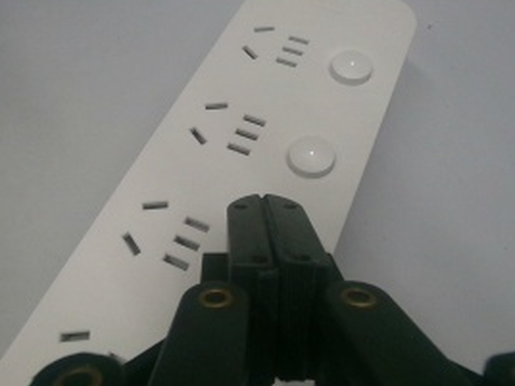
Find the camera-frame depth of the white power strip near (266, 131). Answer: ~13.9 centimeters
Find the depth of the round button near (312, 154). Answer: ~13.2 centimeters
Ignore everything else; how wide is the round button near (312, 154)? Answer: ~1.5 centimeters
